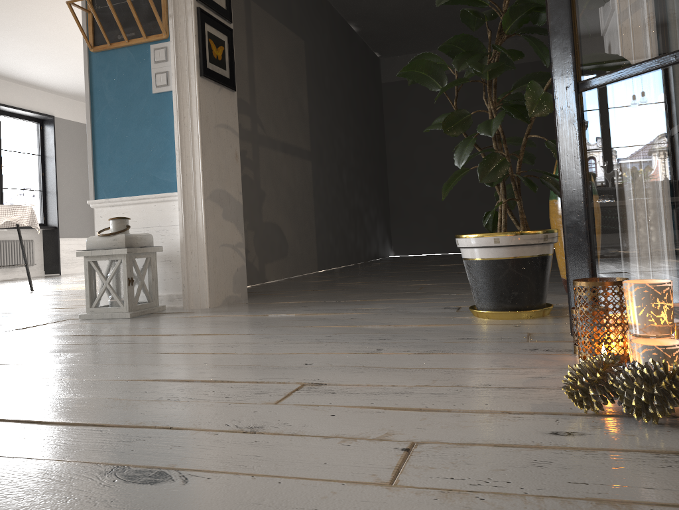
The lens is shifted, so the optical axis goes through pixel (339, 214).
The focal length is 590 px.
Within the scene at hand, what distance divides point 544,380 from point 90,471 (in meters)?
0.84

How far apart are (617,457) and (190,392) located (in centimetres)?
84

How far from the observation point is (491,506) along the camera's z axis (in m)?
0.65

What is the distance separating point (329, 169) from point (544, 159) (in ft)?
11.5

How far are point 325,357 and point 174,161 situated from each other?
1839 mm

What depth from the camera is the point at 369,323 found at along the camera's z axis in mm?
2081

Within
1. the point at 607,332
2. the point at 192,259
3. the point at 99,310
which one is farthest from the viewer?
the point at 192,259

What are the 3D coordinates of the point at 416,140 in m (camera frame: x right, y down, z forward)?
(1.14, -1.10, 8.72)

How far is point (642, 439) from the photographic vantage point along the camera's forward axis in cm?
82

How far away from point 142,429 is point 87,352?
0.94 m

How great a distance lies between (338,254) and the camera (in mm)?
6341

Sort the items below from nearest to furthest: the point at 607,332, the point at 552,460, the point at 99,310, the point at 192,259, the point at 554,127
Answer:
the point at 552,460
the point at 607,332
the point at 99,310
the point at 192,259
the point at 554,127

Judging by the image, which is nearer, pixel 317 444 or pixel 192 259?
pixel 317 444

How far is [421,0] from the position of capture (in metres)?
6.79

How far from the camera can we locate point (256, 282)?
4.42 metres

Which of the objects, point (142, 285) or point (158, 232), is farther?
point (158, 232)

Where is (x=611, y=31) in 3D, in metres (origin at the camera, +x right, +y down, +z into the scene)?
(0.66, -0.45, 1.43)

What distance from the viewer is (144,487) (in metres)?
0.76

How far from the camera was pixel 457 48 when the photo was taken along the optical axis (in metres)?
2.15

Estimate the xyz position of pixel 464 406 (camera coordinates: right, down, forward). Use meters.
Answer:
(0.22, 0.34, 1.03)

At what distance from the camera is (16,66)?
8.23 meters

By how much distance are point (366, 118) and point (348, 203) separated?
1590mm

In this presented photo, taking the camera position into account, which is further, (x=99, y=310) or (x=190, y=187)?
(x=190, y=187)
